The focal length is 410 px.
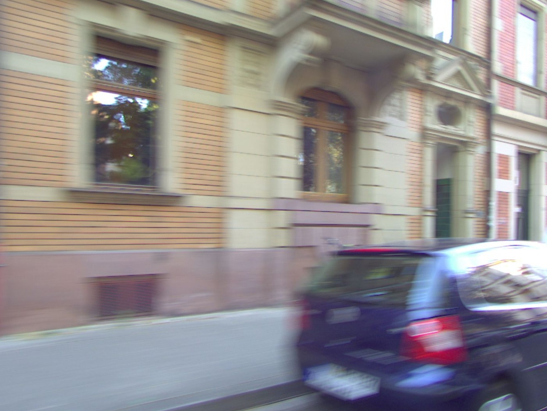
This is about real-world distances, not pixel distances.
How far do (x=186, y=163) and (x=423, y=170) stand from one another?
5.59m

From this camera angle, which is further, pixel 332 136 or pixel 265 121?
pixel 332 136

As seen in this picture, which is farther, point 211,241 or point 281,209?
point 281,209

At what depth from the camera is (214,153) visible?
6.37m

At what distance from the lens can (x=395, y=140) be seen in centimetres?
863

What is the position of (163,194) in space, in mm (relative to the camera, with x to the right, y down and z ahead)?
(-1582, -150, 5771)

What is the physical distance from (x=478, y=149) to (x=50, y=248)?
9848 mm

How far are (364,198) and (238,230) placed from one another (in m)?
2.83

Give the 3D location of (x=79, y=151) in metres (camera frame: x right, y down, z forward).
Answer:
(-2.55, -0.68, 5.21)

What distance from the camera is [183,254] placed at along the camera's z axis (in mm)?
5968

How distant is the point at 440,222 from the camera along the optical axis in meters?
10.6

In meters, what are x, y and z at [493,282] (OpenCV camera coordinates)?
(1.55, 0.53, 3.01)

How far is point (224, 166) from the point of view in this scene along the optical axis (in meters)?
6.48

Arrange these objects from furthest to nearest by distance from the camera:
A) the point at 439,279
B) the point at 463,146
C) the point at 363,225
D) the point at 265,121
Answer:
the point at 463,146 > the point at 363,225 > the point at 265,121 > the point at 439,279

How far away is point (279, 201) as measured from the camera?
6.88 m

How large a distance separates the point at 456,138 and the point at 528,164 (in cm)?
364

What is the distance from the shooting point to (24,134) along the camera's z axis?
4.85 metres

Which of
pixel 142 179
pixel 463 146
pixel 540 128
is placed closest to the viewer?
pixel 142 179

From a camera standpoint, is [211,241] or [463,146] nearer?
[211,241]

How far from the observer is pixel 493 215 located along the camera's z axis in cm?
1080

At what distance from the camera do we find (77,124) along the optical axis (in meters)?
5.20

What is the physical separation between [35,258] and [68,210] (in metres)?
0.70

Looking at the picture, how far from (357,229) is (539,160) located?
7.52 metres
